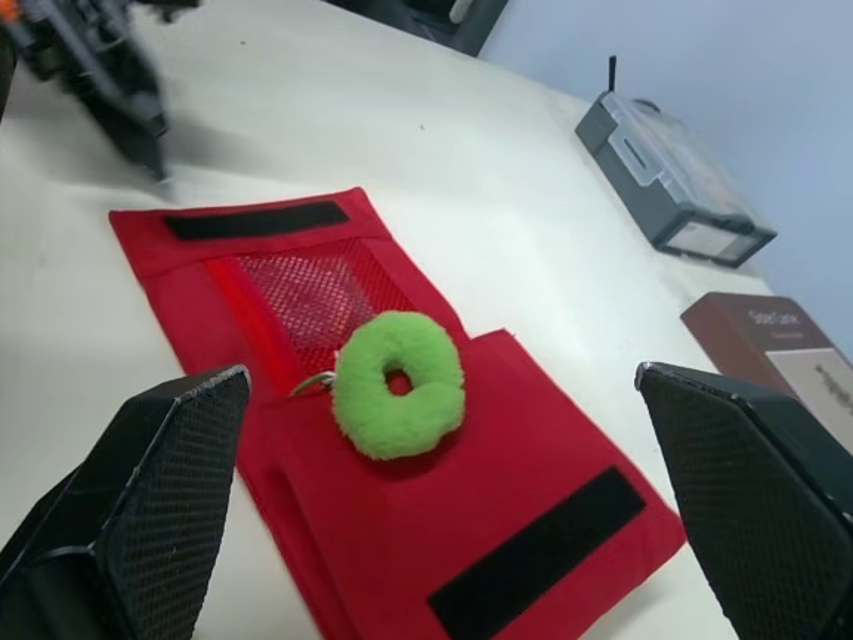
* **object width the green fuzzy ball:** 5.5 cm
